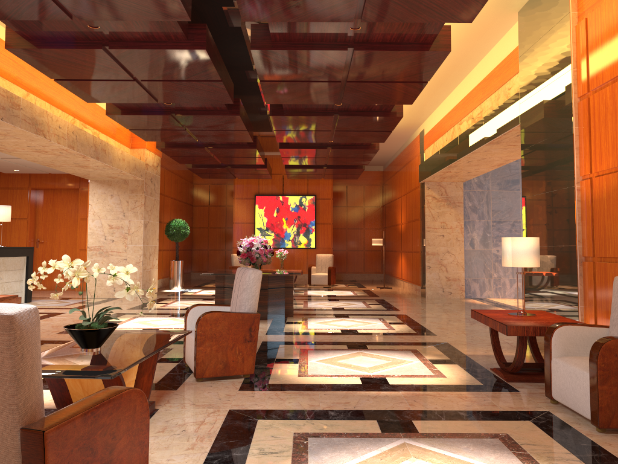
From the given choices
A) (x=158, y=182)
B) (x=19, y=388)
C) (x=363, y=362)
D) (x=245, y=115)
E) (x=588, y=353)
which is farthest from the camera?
(x=158, y=182)

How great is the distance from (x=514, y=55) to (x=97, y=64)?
531 cm

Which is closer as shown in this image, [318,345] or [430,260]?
[318,345]

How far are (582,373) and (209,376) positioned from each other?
9.48 ft

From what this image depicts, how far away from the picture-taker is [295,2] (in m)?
4.64

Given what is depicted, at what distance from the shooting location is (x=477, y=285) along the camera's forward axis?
12.6 m

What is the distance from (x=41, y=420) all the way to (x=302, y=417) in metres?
2.17

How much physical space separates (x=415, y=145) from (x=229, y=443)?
11.4 metres

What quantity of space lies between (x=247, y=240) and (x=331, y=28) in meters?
4.56

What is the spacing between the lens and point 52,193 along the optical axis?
14.3 meters

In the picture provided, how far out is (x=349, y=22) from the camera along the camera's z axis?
5279mm

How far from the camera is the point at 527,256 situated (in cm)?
494

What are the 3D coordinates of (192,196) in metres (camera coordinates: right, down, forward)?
(-4.23, -0.53, 19.48)

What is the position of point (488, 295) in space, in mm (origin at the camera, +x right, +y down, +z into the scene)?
(4239, 2008, 12626)

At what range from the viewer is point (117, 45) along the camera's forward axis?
5.76 m

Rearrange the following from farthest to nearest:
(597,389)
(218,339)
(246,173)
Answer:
(246,173)
(218,339)
(597,389)

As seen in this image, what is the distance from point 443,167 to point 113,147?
21.5ft

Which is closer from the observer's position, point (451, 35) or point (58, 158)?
point (451, 35)

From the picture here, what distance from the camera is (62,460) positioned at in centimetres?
177

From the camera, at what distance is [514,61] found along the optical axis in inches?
282

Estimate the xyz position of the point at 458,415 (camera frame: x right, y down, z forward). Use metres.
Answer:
(1.04, 1.43, 3.73)

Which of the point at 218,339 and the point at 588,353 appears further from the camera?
the point at 218,339

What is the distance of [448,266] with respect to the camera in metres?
12.5
